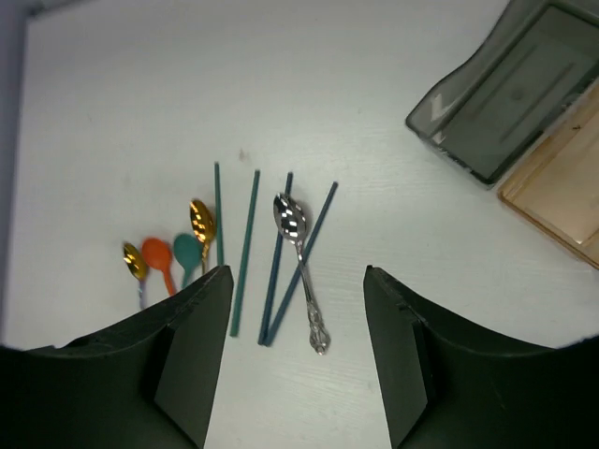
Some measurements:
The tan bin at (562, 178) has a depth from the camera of 11.2 in.
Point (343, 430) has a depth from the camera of 13.8 in.
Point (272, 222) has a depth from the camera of 15.7 in.
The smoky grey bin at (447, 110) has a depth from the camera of 12.8 in.
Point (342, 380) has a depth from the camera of 14.0 in.
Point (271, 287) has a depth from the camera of 15.4 in.
